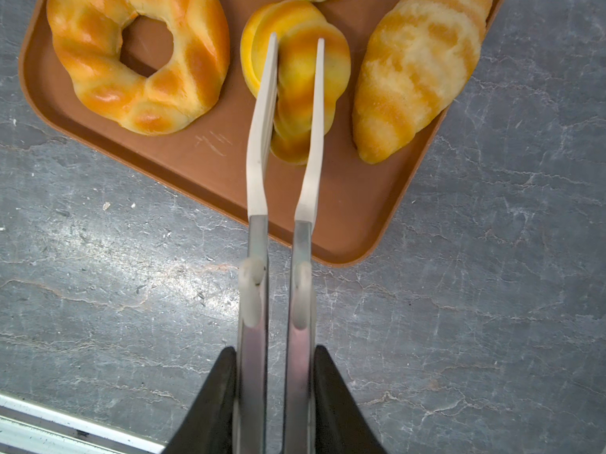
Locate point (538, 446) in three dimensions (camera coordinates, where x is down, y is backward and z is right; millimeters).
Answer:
(207, -304, 235)

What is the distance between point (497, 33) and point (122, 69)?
278 mm

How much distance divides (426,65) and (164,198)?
193 mm

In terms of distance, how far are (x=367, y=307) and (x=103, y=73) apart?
24.9cm

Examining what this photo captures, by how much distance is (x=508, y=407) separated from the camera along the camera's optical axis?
288 mm

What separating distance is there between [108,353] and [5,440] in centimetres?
10.7

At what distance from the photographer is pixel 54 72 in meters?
0.16

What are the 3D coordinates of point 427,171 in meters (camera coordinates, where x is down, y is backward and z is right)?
(-0.043, -0.228, 0.101)

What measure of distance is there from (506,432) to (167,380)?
0.33 meters

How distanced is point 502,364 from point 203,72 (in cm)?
34.8

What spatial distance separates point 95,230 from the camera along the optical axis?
18.1 cm

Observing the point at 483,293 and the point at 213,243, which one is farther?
the point at 483,293

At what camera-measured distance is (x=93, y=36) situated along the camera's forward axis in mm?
140

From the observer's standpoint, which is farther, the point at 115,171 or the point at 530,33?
the point at 530,33

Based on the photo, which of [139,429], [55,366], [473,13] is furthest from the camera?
[139,429]

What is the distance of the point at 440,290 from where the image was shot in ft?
0.82

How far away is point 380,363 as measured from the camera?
0.25 metres

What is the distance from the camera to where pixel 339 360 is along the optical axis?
0.791ft

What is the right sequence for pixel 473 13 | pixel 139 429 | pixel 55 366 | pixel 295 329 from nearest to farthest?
pixel 295 329, pixel 473 13, pixel 55 366, pixel 139 429

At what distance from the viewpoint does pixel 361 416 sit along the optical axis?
0.07 meters

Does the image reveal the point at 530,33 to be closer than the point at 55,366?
No

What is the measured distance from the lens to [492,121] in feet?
0.76

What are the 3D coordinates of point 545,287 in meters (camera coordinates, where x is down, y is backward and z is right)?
(0.052, -0.272, 0.221)
